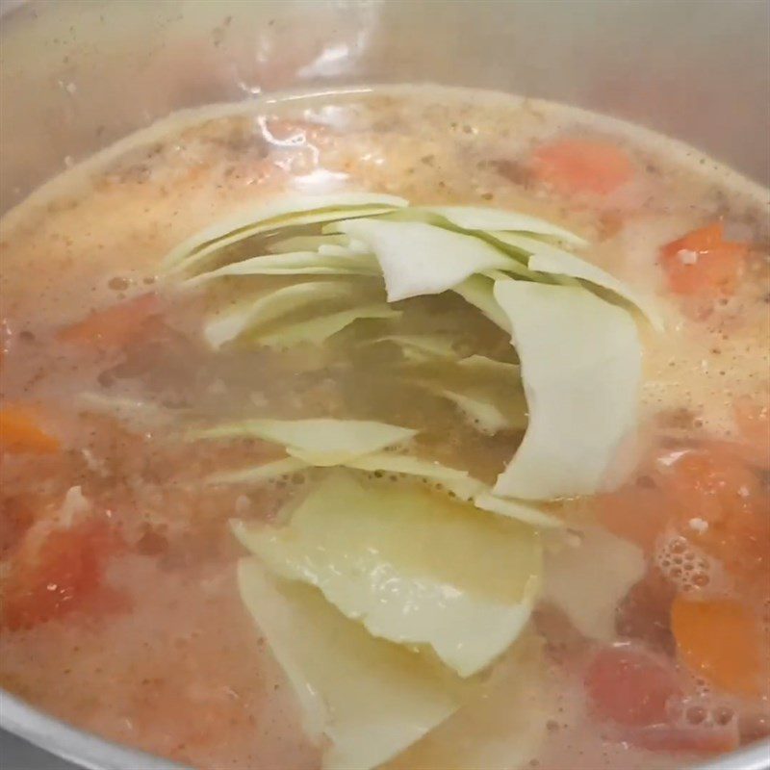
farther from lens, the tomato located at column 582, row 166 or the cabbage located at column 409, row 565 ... The tomato
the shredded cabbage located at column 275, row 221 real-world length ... 70 mm
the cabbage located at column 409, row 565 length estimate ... 71 mm
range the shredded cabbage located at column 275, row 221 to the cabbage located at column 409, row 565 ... 123 mm
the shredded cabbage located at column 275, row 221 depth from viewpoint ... 430 mm
